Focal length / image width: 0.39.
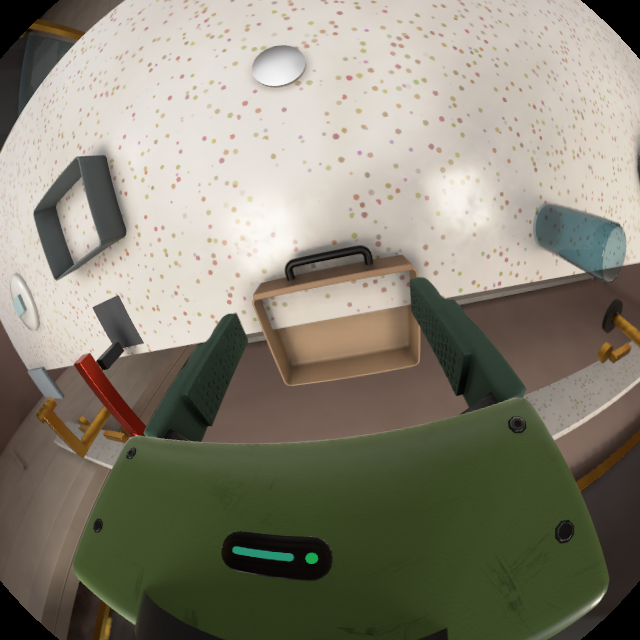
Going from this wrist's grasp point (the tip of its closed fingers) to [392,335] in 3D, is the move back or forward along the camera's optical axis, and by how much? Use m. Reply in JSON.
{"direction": "forward", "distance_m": 0.219}

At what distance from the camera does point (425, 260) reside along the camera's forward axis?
0.937 ft

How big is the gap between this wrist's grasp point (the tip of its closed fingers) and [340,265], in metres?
0.16

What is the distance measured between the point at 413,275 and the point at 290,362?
0.759 feet

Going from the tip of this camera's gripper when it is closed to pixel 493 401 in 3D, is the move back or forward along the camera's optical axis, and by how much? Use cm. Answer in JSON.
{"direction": "back", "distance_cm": 8.9}

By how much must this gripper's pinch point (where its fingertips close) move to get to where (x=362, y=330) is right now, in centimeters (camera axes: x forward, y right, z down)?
(21.6, 6.1, 2.0)

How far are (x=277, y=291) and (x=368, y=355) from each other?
0.604ft

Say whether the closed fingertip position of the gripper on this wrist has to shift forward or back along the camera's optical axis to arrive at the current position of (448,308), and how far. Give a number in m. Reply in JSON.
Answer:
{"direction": "back", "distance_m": 0.049}

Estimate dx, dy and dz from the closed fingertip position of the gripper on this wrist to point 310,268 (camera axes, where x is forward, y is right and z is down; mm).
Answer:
(152, -13, -58)

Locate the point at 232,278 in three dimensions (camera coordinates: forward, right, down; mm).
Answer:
(307, -114, -54)

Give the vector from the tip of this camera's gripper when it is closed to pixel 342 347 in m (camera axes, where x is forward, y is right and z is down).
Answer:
(0.233, 0.033, 0.047)

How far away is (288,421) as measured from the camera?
0.87 metres

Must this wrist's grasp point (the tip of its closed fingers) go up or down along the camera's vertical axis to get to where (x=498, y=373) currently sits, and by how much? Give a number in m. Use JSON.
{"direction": "down", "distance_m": 0.021}

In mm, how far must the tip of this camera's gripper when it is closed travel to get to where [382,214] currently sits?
177

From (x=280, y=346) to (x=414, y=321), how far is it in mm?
195

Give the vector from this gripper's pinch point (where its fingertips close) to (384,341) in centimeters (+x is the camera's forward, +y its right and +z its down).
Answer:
(22.5, 9.7, 3.8)

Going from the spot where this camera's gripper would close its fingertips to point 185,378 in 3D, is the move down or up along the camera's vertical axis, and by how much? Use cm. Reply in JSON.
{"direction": "down", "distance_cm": 3.0}

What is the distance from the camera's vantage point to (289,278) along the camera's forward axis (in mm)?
276

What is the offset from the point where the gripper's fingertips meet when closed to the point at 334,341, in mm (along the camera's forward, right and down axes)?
(228, 20, 37)

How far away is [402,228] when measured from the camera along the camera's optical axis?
26.8 cm
